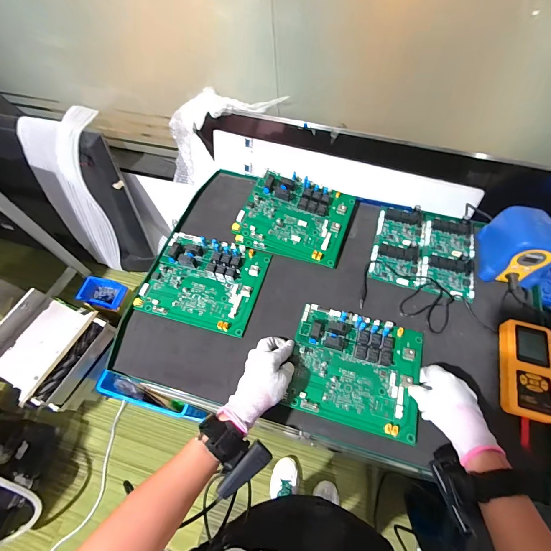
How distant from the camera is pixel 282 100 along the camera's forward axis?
0.902m

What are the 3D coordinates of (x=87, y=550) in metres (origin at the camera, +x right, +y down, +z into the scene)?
(-0.163, 0.240, 0.269)

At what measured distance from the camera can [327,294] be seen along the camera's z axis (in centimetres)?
54.8

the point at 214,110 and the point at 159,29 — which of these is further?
the point at 159,29

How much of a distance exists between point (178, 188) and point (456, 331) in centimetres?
127.2

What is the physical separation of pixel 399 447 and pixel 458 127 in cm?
124.3

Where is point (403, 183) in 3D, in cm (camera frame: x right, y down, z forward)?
(40.8, -28.9, 94.5)

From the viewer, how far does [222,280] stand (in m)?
0.565

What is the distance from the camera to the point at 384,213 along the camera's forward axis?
61.7 cm

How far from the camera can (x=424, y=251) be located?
1.888 feet

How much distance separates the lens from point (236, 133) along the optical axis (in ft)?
3.248

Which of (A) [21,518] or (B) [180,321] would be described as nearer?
(B) [180,321]

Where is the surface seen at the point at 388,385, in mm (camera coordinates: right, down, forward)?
(173, 167, 451)

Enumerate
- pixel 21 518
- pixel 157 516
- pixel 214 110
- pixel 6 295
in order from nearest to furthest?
1. pixel 157 516
2. pixel 214 110
3. pixel 21 518
4. pixel 6 295

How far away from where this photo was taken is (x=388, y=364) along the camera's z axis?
0.466m

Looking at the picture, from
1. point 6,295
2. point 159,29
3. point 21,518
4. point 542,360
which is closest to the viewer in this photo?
point 542,360

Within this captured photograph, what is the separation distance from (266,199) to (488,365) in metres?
0.486

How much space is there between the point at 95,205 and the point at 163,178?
0.931 feet

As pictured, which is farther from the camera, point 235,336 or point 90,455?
point 90,455

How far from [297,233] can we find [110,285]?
1040 millimetres

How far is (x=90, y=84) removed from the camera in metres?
1.619

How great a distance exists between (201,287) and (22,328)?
0.875m

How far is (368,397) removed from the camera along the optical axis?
0.445m
